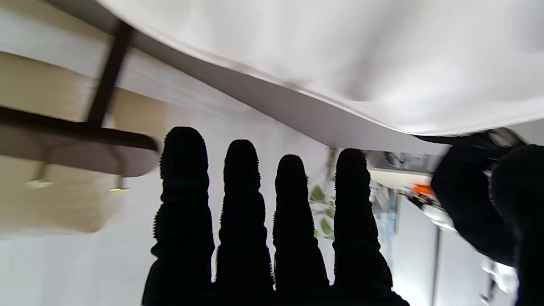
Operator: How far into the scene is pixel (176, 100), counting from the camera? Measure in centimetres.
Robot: 43.1 centimetres
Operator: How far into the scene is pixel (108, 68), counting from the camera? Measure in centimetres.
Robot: 19.2 centimetres
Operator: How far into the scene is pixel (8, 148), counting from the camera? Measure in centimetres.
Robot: 15.9 centimetres
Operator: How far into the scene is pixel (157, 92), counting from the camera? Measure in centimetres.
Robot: 40.4 centimetres
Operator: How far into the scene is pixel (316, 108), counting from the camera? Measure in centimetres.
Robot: 49.1 centimetres
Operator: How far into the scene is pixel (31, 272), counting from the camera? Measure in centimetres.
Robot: 28.1 centimetres
